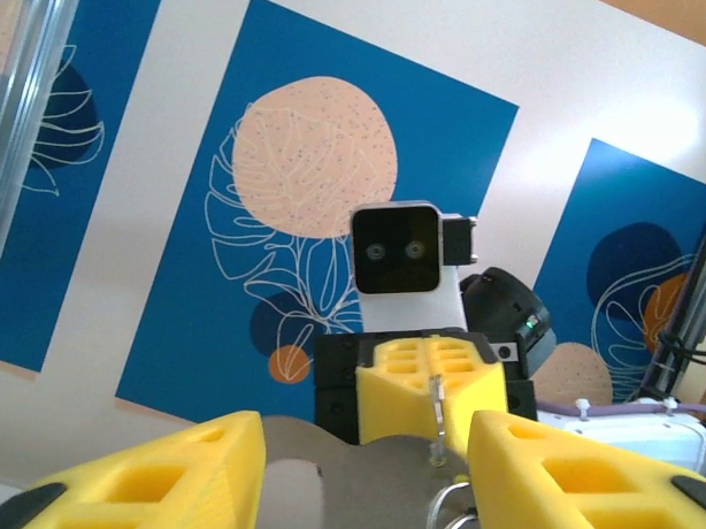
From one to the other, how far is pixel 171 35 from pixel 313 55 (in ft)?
0.646

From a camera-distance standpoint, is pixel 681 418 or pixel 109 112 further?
pixel 109 112

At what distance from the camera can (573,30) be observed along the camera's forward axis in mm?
662

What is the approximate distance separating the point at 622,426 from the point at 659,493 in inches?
14.06

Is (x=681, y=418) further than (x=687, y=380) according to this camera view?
No

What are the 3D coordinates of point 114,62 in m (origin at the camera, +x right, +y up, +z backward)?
(-0.330, 0.279, -0.625)

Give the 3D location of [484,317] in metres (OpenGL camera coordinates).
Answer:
(0.083, -0.034, -0.283)

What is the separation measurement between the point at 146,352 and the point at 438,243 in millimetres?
593

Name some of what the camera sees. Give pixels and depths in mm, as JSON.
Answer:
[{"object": "grey tag", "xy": [370, 478], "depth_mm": 130}]

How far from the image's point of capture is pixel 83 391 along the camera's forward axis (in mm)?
671

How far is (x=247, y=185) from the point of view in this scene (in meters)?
0.655

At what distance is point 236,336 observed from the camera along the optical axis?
0.676 meters

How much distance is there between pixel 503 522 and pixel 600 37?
0.786 metres

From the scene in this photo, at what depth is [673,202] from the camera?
69.4cm

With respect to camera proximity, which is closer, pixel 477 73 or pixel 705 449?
pixel 705 449

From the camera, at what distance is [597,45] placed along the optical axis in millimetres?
666

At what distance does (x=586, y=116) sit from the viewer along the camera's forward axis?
674mm

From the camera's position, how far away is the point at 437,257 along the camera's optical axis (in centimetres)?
21.0
